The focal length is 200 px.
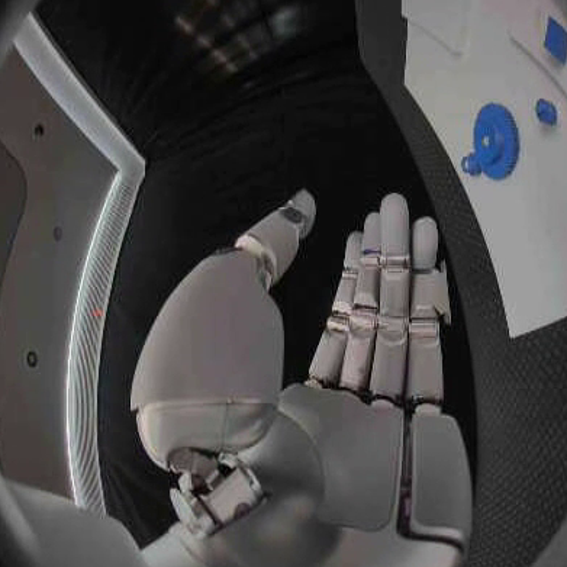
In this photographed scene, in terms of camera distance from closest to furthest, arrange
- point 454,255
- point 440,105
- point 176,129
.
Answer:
point 440,105, point 454,255, point 176,129

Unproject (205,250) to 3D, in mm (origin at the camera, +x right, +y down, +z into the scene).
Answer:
(-393, -131, 942)

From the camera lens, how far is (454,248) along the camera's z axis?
241 mm

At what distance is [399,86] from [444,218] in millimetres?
251

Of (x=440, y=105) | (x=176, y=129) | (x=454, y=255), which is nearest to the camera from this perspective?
(x=440, y=105)

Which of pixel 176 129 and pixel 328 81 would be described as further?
pixel 176 129

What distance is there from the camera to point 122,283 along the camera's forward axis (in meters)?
1.21

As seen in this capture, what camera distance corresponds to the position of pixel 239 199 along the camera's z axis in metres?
0.94

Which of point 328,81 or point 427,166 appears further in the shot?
point 328,81

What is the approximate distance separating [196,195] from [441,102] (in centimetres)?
121.2

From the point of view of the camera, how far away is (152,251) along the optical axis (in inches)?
44.64

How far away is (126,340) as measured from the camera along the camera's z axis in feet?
3.42

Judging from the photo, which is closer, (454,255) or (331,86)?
(454,255)

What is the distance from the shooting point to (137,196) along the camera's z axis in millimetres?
1463

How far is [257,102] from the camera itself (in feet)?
3.70

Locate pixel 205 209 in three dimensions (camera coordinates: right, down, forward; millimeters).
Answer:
(-441, -326, 1027)

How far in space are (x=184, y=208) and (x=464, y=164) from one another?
128.9 centimetres

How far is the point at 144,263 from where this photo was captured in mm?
1146

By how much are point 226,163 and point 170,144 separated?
0.85m

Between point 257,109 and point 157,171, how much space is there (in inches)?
38.91

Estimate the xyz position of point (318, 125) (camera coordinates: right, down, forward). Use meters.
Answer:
(0.172, -0.659, 0.885)

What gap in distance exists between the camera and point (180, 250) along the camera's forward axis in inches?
40.26

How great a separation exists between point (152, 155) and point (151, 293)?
1.22 metres
